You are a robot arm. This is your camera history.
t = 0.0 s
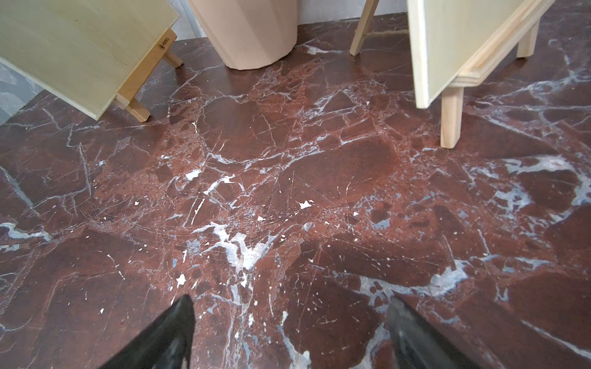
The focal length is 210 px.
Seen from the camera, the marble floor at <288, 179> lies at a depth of 24 cm.
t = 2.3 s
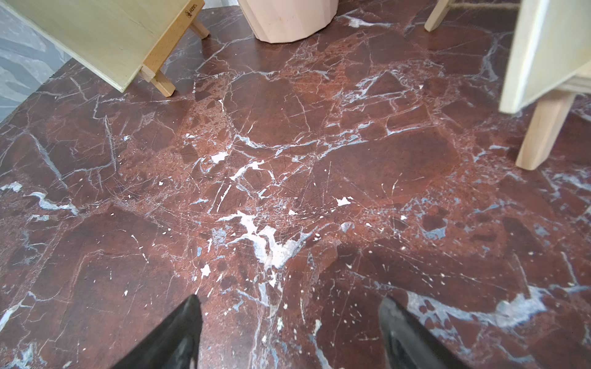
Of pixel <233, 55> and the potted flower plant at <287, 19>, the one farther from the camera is pixel <233, 55>.
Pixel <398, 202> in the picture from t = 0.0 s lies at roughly 21 cm from the camera.
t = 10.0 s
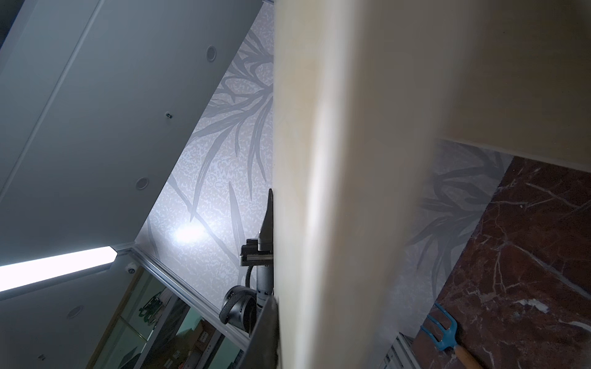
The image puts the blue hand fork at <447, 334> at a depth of 46 cm.
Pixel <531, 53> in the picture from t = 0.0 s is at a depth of 27 cm.
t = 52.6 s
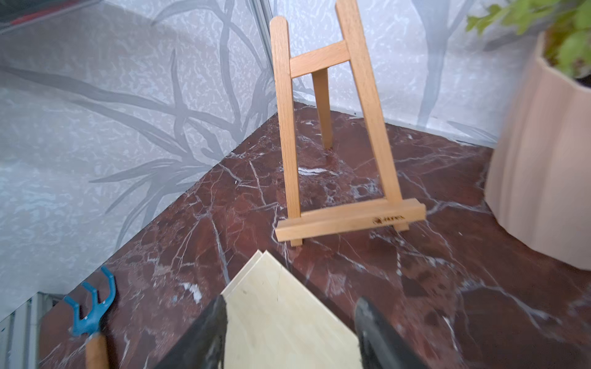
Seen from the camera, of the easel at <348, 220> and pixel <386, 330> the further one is the easel at <348, 220>.
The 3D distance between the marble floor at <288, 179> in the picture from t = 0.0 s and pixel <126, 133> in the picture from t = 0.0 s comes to 31 cm.
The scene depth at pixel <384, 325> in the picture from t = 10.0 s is 63 cm.
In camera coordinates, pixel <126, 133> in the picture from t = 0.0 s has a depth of 35 cm.
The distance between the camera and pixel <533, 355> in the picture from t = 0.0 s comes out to 14 cm.
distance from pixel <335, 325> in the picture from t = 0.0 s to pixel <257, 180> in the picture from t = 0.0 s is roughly 16 cm
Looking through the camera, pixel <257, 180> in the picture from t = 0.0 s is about 25 cm away.
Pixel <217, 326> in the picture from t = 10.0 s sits 68 cm from the camera.
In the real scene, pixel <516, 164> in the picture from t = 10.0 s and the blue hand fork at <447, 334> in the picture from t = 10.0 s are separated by 43 cm, point to point.
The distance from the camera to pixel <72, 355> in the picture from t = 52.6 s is 32 cm.
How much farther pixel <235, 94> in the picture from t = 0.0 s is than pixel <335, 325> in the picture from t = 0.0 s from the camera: 19 cm.
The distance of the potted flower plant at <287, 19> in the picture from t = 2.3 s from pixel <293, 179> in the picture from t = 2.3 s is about 24 cm.
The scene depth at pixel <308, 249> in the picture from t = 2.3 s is 18 cm.
